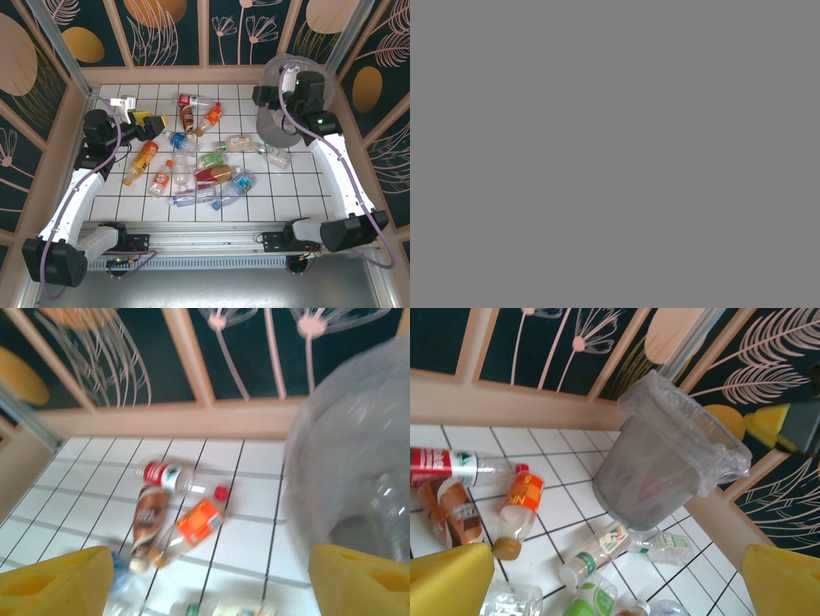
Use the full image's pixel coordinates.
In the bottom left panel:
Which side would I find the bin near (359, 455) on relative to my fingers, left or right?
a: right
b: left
a
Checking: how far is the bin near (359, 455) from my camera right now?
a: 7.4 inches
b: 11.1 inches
b
